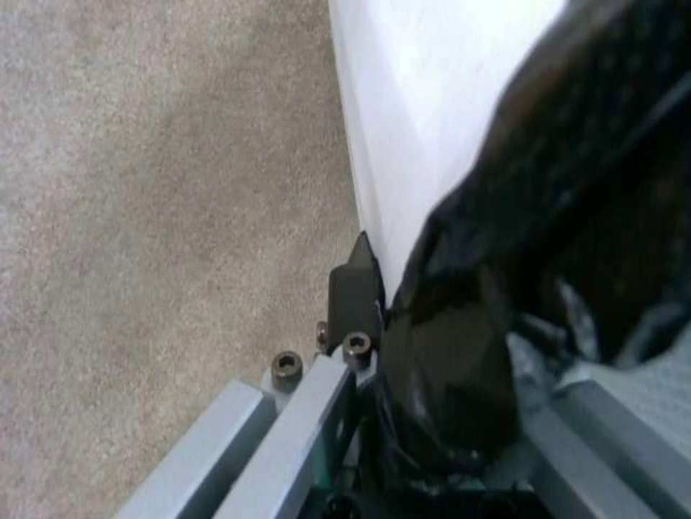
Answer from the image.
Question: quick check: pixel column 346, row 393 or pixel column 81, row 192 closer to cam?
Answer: pixel column 346, row 393

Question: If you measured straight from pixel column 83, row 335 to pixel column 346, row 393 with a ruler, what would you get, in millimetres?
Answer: 261

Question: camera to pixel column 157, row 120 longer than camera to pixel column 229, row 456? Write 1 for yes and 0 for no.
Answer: 1

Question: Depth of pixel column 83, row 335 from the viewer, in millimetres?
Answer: 260

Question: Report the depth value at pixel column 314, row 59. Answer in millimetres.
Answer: 306

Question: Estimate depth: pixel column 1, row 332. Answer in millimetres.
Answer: 244

